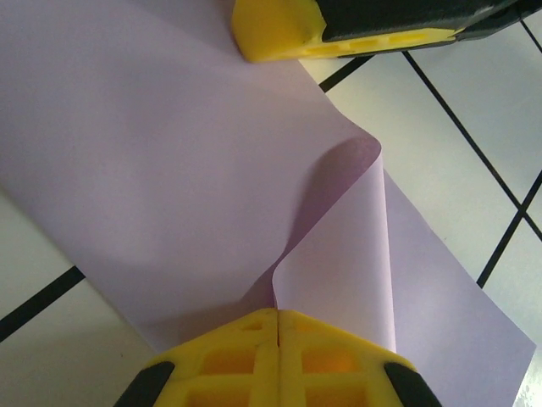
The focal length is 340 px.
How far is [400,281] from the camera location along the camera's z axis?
11.9 cm

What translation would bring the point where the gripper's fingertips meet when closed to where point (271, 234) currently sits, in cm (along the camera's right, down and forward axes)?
(-0.1, -2.5, 0.9)

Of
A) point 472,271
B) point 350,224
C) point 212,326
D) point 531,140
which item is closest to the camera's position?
point 212,326

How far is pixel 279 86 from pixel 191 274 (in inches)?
2.76

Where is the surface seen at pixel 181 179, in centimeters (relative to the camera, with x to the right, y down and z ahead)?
(-2.5, -0.8, 9.7)

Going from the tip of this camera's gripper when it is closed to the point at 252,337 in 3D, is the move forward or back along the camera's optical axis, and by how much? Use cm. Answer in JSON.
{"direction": "back", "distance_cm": 1.9}

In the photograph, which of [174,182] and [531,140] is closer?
[174,182]

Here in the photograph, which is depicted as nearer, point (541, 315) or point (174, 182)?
point (174, 182)

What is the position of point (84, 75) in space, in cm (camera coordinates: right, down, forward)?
(-5.2, -3.6, 9.3)

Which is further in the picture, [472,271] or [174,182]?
[472,271]

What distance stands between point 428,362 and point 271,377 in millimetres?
83

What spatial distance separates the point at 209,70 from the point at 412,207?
0.292 feet

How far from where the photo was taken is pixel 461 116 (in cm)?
15.3

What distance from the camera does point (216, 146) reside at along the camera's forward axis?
103mm

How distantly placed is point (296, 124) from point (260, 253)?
0.05m

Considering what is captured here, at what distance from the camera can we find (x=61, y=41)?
0.302ft

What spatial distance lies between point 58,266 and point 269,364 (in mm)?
56

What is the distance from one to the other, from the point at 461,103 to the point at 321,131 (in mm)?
82

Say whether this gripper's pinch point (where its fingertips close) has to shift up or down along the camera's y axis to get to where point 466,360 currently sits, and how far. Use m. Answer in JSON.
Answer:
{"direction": "down", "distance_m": 0.023}

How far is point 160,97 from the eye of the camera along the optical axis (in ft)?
0.33

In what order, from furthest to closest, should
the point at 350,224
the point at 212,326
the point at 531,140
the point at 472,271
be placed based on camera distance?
the point at 531,140 > the point at 472,271 > the point at 350,224 > the point at 212,326

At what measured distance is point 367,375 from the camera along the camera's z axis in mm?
60

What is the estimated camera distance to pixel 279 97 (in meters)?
0.12

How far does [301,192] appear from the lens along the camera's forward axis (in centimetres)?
11.0

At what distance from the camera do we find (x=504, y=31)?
183 mm

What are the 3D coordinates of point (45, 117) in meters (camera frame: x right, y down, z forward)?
(-0.059, -0.023, 0.087)

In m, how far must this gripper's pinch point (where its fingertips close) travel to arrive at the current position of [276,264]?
0.02
